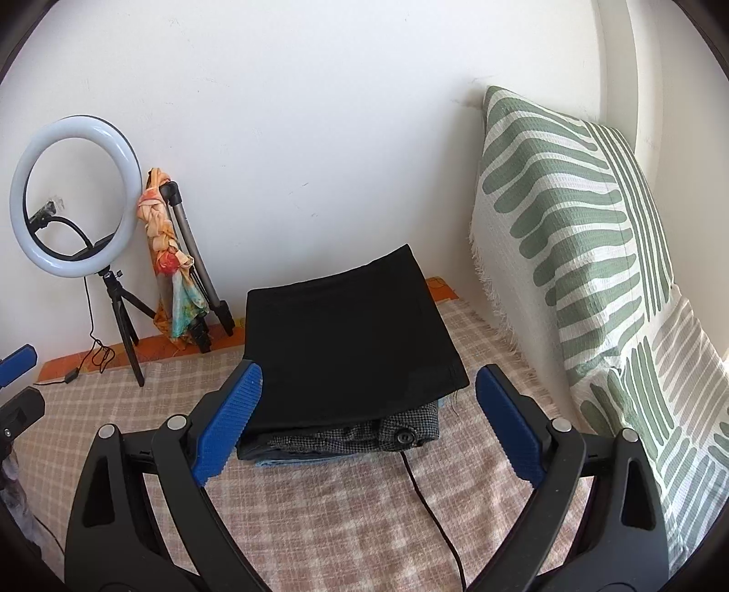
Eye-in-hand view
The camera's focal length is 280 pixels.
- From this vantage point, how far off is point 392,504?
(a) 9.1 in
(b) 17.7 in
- (a)
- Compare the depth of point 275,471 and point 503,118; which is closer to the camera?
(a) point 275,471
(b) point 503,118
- (a)
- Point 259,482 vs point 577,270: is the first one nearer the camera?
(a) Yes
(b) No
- (a)
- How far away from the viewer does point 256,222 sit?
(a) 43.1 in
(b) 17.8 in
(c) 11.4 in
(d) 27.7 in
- (b)
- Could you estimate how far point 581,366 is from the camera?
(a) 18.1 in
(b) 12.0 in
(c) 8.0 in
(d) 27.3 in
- (b)
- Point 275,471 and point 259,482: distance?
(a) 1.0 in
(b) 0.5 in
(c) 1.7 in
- (a)
